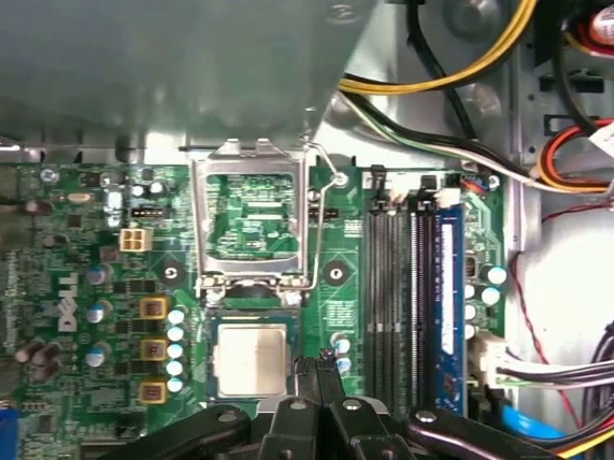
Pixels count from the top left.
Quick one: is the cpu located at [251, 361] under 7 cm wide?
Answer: Yes
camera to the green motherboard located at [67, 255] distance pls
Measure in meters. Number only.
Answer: 0.19
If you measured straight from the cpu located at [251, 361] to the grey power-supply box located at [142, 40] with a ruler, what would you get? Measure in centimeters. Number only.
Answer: 15
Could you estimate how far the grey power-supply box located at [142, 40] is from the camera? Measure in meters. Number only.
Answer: 0.08
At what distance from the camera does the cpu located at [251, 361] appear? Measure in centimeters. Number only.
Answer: 19
